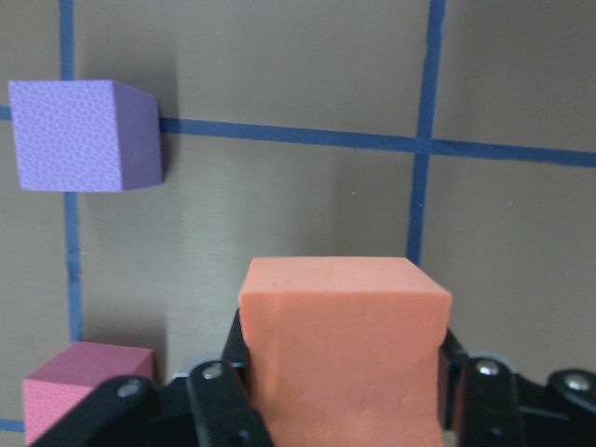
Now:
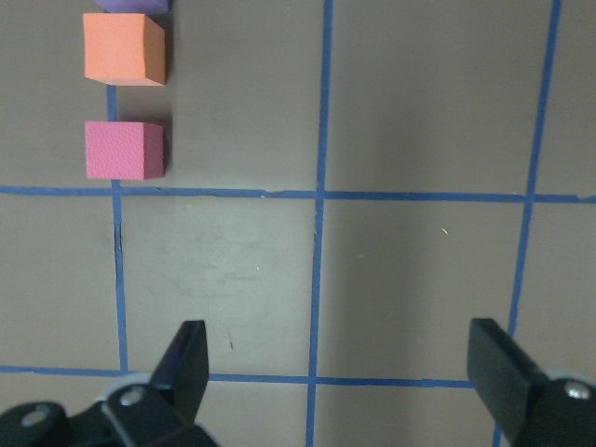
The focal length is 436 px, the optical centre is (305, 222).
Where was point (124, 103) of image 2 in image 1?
[93, 311]
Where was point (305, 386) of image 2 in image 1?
out of view
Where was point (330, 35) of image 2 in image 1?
[425, 243]
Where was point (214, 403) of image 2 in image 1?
out of view
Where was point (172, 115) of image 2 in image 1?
[166, 336]
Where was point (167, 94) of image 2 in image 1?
[160, 304]
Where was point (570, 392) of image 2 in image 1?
on the gripper
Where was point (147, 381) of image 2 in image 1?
on the gripper
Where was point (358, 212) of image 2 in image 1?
out of view
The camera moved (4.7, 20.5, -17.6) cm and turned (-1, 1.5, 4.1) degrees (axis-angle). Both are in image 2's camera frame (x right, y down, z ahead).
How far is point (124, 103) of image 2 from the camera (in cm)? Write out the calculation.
In image 1: (93, 311)
Lens distortion: small
Corrected for the turn = (93, 311) rotated by (1, -1.5, -4.1) degrees = (86, 320)
Disparity in y = 320 - 103 = 217 px
Pixels from centre = 320 - 222 = 98 px
Depth = (focal length * move down - pixels from centre * move ahead) / disparity = (436 * 20.5 - 98 * (-17.6)) / 217 = (8938 - (-1724.8)) / 217 = 10662.8 / 217 = 49.1 cm
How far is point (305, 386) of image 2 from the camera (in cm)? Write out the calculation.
In image 1: out of view, so can't triangulate
Estimated depth ~ 54.7 cm
